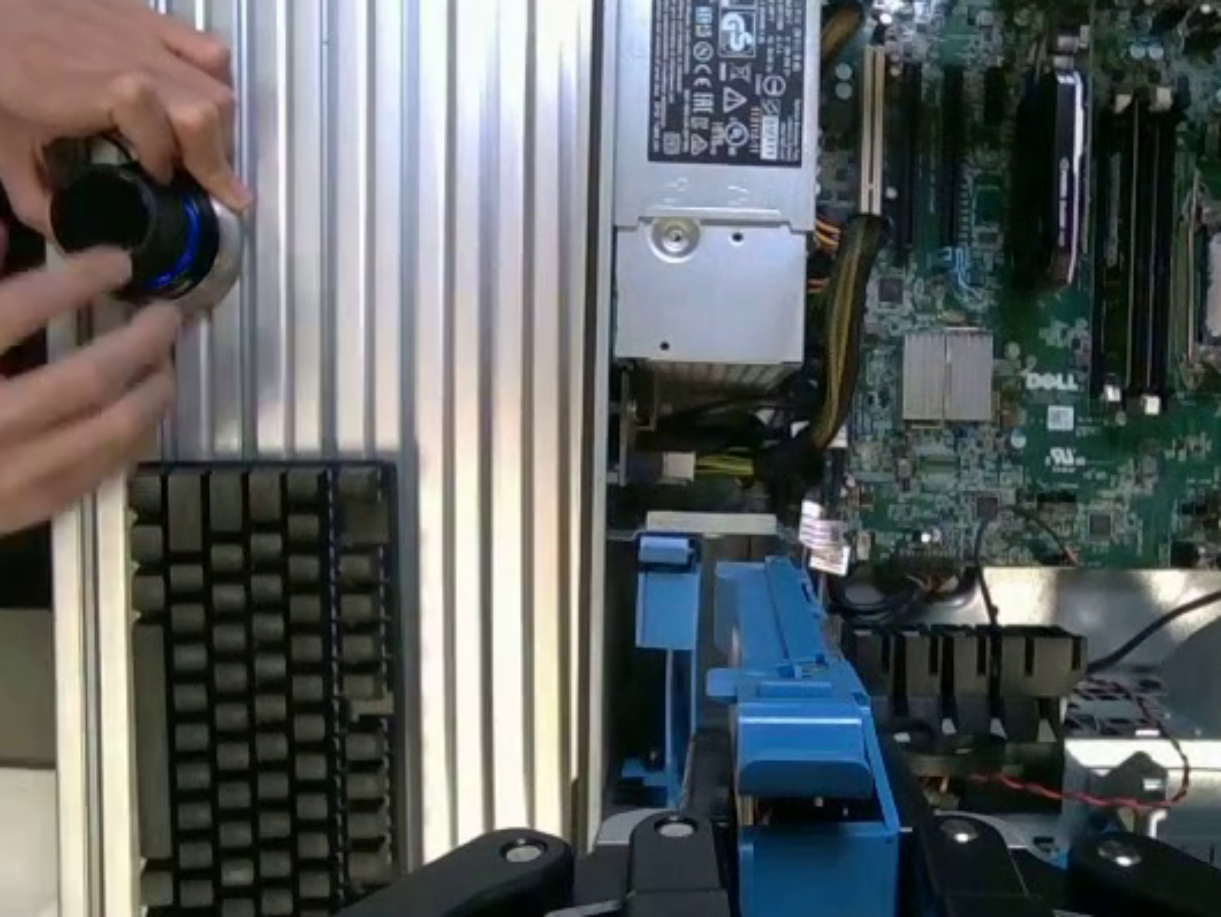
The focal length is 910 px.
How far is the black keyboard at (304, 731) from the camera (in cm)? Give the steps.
Real size ≈ 12.1 cm
Edge pixels: (136, 735), (396, 730)
Apparent size = sqrt((396 - 136)^2 + (735 - 730)^2) = 260 px
Depth = focal length * real size / apparent size = 910 * 12.1 / 260 = 42.4 cm
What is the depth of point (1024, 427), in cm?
45.4
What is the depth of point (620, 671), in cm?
34.4
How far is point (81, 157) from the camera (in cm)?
43.2
